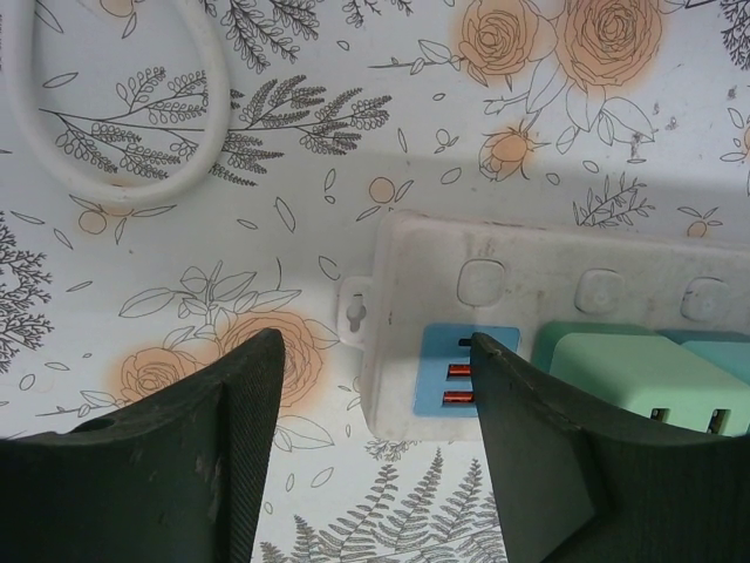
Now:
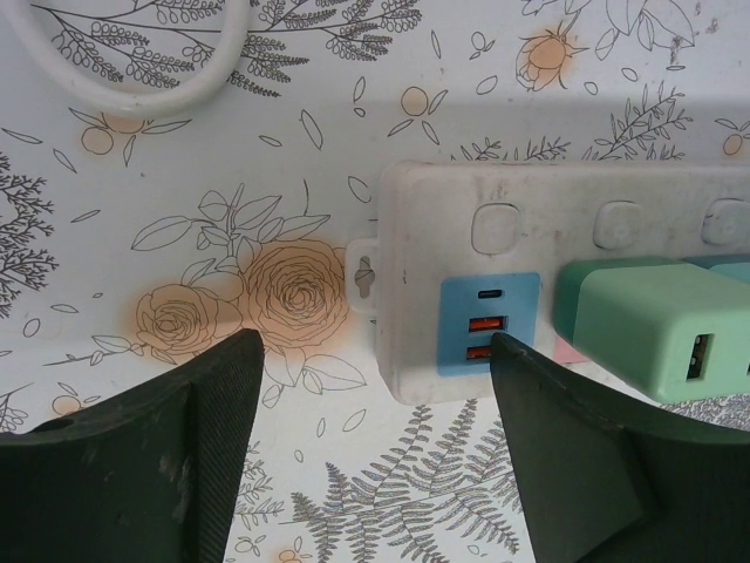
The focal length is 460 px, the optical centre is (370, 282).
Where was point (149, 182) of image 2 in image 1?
[137, 258]
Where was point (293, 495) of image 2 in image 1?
[262, 544]
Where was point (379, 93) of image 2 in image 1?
[348, 182]
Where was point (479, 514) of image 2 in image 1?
out of view
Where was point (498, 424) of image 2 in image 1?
[464, 486]
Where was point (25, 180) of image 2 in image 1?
[28, 254]
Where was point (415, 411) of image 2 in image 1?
[381, 470]
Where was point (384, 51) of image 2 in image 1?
[354, 146]
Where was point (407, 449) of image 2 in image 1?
[373, 507]
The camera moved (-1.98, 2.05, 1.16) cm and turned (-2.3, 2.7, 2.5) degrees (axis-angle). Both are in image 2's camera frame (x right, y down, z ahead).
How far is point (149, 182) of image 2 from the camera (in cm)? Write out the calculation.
Same point in image 1: (137, 258)
Lens distortion: small
Corrected for the turn = (137, 258) rotated by (2.3, -2.7, -2.5) degrees = (107, 250)
Parallax in y = 250 - 182 = 68 px
Pixels from centre = 250 - 282 = -32 px
Depth = (focal length · move down - pixels from centre · move ahead) / parallax = (460 · 2.05 - (-32) · 1.16) / 68 = (943 - (-37.12)) / 68 = 980.12 / 68 = 14.4 cm
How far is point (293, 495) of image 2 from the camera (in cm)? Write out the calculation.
Same point in image 1: (262, 544)
Lens distortion: small
Corrected for the turn = (262, 544) rotated by (2.3, -2.7, -2.5) degrees = (253, 528)
Parallax in x = 253 - 293 = -40 px
Pixels from centre = 253 - 370 = -117 px
Depth = (focal length · move right - pixels from centre · move ahead) / parallax = (460 · (-1.98) - (-117) · 1.16) / (-40) = (-910.8 - (-135.72)) / (-40) = -775.08 / (-40) = 19.4 cm
